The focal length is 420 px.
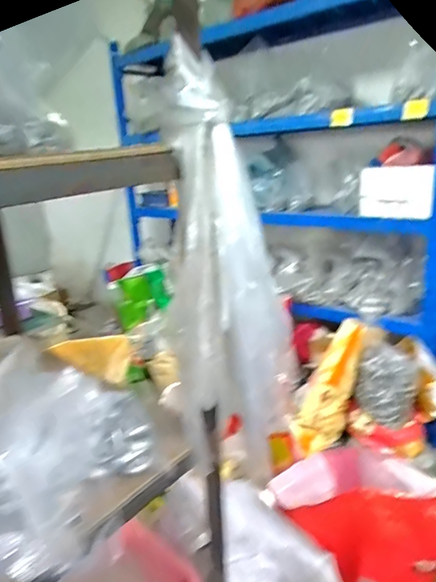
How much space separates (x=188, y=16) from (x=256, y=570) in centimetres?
85.4

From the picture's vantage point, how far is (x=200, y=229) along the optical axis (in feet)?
1.51

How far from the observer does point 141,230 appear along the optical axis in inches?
110.08

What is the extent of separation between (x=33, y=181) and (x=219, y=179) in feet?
0.63

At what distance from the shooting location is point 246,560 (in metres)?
0.75

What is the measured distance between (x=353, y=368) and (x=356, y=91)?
4.030 feet

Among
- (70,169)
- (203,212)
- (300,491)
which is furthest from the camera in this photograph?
(300,491)

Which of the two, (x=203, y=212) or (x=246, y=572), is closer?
(x=203, y=212)

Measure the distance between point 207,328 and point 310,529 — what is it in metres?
0.70

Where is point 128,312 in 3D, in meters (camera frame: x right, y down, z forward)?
(-0.526, 0.126, 2.492)

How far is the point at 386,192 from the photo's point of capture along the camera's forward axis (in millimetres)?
1744

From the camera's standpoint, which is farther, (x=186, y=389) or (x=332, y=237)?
(x=332, y=237)

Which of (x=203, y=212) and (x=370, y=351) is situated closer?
(x=203, y=212)

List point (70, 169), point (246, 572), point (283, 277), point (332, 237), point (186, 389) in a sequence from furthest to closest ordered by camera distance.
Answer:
point (283, 277), point (332, 237), point (246, 572), point (186, 389), point (70, 169)

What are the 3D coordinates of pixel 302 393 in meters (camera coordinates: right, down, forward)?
(0.400, 0.483, 1.996)

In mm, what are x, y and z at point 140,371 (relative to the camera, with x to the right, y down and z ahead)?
(-442, 455, 2400)

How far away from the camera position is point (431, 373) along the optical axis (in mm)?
1731

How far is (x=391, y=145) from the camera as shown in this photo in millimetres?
1697

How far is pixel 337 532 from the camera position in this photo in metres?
0.93

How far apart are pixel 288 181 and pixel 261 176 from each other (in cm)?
25.6

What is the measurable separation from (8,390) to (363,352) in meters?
1.53

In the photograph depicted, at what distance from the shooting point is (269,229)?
2.13 meters

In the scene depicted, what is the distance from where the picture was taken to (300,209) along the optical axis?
2.05 m
